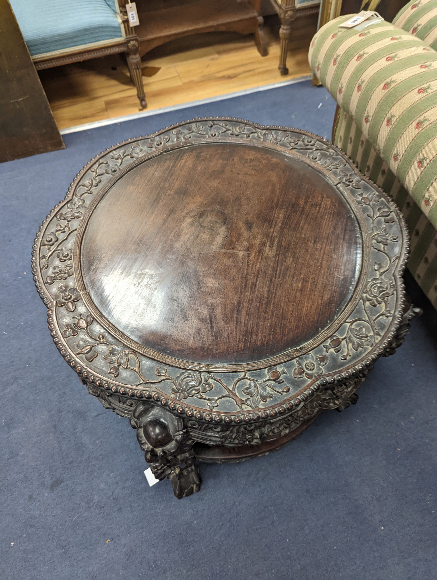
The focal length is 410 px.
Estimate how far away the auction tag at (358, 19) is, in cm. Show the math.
Edge pixels: (338, 25), (379, 15)
Actual span: about 15.1 cm
Span in the image = sqrt((379 - 338)^2 + (25 - 15)^2) = 42 px
Distance from the camera = focal length * actual span / span in the image = 410 * 15.1 / 42 = 147.4 cm
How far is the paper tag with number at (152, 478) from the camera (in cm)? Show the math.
Edge pixels: (145, 469), (155, 484)
Actual span: about 4.9 cm
Span in the image = sqrt((155 - 145)^2 + (484 - 469)^2) = 18 px
Distance from the camera = focal length * actual span / span in the image = 410 * 4.9 / 18 = 111.6 cm
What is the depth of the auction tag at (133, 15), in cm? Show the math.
Edge pixels: (128, 1), (133, 26)
Actual span: about 12.0 cm
Span in the image = sqrt((133 - 128)^2 + (26 - 1)^2) = 25 px
Distance from the camera = focal length * actual span / span in the image = 410 * 12.0 / 25 = 196.8 cm
